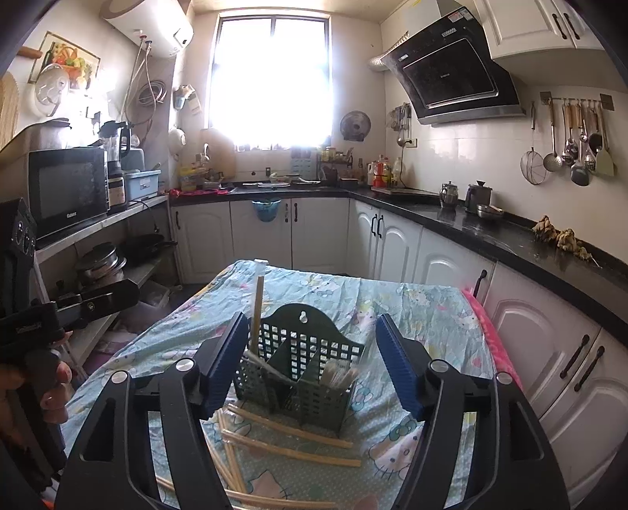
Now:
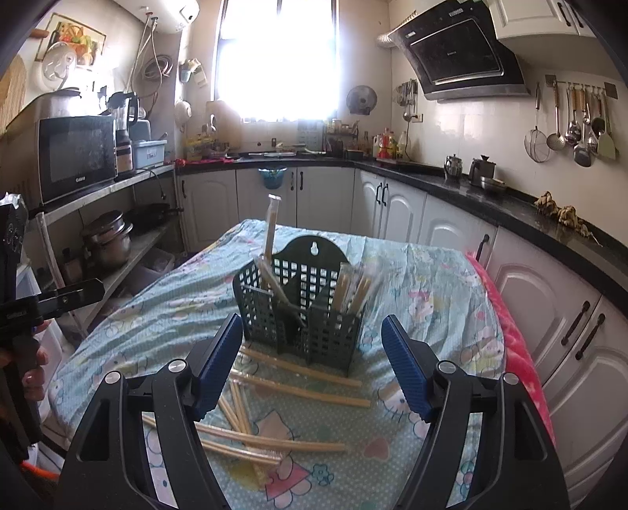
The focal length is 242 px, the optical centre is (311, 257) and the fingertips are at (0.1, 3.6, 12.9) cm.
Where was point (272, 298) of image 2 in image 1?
[262, 370]
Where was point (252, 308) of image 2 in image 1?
[243, 373]
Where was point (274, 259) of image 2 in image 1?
[263, 324]
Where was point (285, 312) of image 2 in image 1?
[276, 380]
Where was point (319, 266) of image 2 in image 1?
[308, 334]
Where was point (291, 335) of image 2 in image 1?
[283, 397]
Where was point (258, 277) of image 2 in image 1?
[247, 341]
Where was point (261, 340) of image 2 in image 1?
[254, 400]
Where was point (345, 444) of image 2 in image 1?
[336, 502]
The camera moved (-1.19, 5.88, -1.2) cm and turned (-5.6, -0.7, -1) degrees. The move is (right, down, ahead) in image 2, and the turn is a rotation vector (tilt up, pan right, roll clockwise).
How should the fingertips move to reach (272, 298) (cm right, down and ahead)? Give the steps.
In image 1: (262, 370)
Lens distortion: too large to triangulate
Depth ≈ 29.3 cm
Right of the camera = (x - centre x) · depth / focal length = (272 - 311) · 29.3 / 242 = -4.7 cm
Down from the camera = (y - centre y) · depth / focal length = (298 - 257) · 29.3 / 242 = 5.0 cm
Offset = (right, down, depth) - fingertips = (-4.7, 5.0, 29.3) - (0.1, 3.6, 12.9) = (-4.8, 1.4, 16.4) cm
Would closing now pinch that exact spot? no
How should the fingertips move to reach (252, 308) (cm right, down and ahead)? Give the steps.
In image 1: (243, 373)
Lens distortion: too large to triangulate
Depth ≈ 32.0 cm
Right of the camera ≈ -8.1 cm
Down from the camera ≈ 6.9 cm
Offset = (right, down, depth) - fingertips = (-8.1, 6.9, 32.0) - (0.1, 3.6, 12.9) = (-8.2, 3.3, 19.1) cm
Would closing now pinch that exact spot? no
